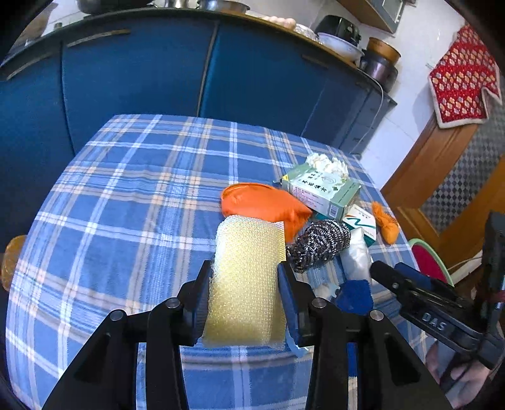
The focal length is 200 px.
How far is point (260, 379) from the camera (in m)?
0.11
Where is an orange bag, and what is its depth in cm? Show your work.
Pixel: (251, 200)
Endpoints: (223, 190), (304, 224)
Apparent size = √((304 - 223)² + (224 - 190)²) = 88 px
Physical size ≈ 8.9 cm
Distance from the camera = focal length × physical size / apparent size = 200 × 8.9 / 88 = 20.2 cm
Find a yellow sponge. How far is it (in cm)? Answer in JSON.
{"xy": [246, 313], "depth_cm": 9.7}
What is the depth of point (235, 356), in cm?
11.9
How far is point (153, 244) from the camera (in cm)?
16.3
